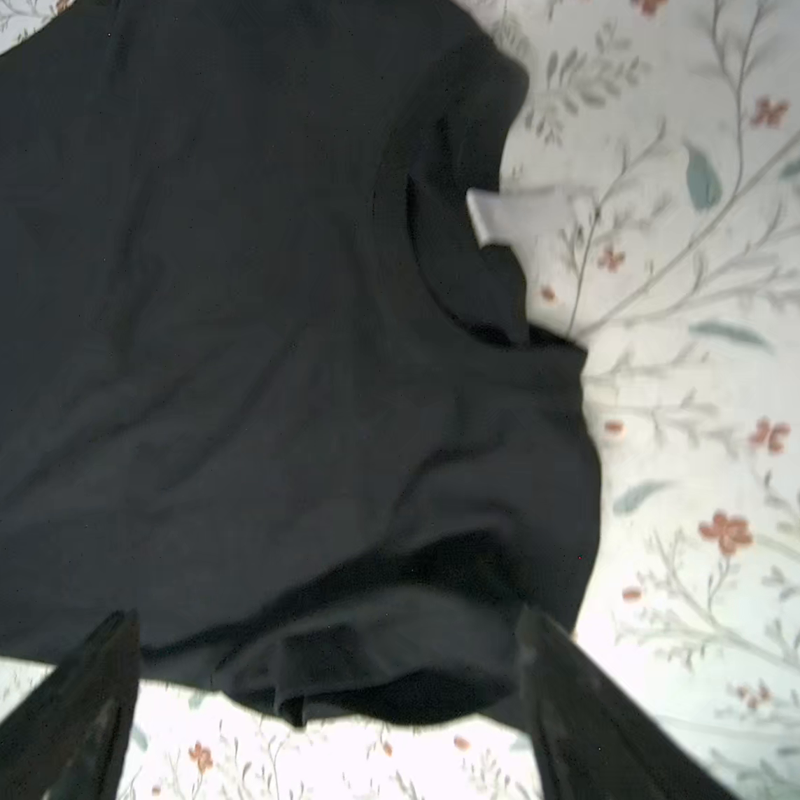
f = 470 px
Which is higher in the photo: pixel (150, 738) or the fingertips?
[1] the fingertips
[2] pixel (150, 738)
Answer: [1]
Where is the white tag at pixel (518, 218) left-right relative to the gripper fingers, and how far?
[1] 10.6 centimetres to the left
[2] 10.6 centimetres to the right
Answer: [2]
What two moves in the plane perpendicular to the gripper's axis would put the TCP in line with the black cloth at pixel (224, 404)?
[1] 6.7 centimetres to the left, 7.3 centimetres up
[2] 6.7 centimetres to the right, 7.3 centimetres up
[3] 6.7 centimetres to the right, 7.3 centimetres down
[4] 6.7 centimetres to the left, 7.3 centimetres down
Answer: [4]
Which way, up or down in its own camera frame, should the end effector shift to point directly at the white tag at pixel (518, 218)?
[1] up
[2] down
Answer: [1]
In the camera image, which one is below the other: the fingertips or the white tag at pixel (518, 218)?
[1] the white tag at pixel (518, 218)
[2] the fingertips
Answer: [2]
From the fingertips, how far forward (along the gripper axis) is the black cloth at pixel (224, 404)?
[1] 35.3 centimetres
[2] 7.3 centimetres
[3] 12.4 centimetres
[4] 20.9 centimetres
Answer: [4]
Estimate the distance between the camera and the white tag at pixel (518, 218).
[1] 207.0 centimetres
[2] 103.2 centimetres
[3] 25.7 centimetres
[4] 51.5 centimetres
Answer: [3]
